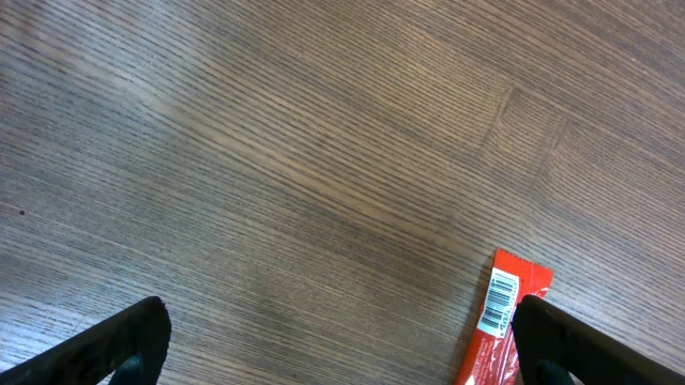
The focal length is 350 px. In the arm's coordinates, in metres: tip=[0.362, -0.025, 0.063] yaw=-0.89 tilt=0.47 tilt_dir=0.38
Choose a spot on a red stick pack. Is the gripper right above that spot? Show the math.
Red stick pack: at (519, 278)
Spot straight below the gripper: (318, 261)
Offset right in the picture ≈ 0.106 m
Offset up in the picture ≈ -0.010 m
Picture right, in the arm's axes = (cos(yaw), sin(yaw)) = (cos(-0.89), sin(-0.89)) = (0.629, -0.777)
Picture up, in the arm's axes = (-sin(yaw), cos(yaw)) = (0.777, 0.629)
Move = offset right × picture right + offset up × picture up = 0.106 × (0.629, -0.777) + (-0.010) × (0.777, 0.629) = (0.059, -0.089) m
Target = tip + move = (0.362, -0.025) + (0.059, -0.089) = (0.421, -0.114) m
Length of the move = √(0.059² + (-0.089)²) = 0.107 m
Lined up (within 0.02 m)? 0.107 ≥ 0.02, so no
